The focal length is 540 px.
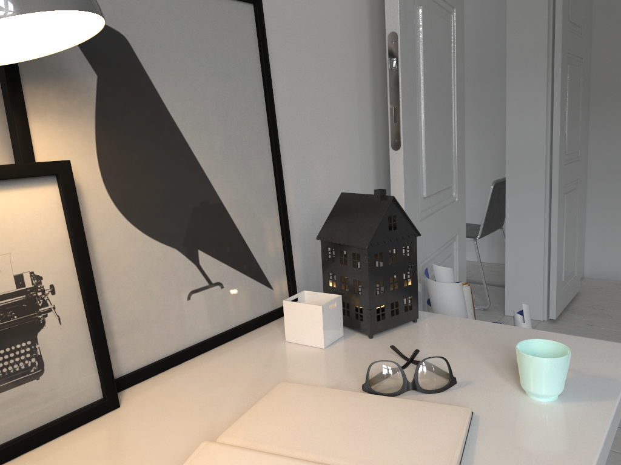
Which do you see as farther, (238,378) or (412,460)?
(238,378)

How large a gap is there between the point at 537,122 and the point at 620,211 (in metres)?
1.33

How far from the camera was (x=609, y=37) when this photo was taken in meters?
3.62

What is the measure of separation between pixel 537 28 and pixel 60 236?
9.37ft

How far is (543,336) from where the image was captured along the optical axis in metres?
0.88

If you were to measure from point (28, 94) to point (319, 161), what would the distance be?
71 cm

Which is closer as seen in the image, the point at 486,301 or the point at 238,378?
the point at 238,378

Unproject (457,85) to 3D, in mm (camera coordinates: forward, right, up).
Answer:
(1726, 472, 468)

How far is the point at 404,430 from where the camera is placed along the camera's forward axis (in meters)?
0.60

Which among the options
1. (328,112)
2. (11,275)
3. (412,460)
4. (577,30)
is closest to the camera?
(412,460)

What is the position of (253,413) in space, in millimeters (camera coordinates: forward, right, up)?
(657, -70, -223)

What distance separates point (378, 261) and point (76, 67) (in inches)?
21.3

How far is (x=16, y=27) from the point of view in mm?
584

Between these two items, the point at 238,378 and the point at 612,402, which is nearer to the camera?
the point at 612,402

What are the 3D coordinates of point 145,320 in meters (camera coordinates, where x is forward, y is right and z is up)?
(0.81, -0.25, -0.14)

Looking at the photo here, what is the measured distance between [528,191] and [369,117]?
190 centimetres

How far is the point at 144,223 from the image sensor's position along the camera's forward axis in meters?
0.81

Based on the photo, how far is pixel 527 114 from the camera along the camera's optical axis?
9.68ft

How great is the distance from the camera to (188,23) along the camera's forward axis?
34.8 inches

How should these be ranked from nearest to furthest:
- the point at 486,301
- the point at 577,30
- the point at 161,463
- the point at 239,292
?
the point at 161,463, the point at 239,292, the point at 577,30, the point at 486,301

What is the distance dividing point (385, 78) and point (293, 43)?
0.41m

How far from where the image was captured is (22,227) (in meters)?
0.65

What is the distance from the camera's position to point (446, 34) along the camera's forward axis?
5.21 ft
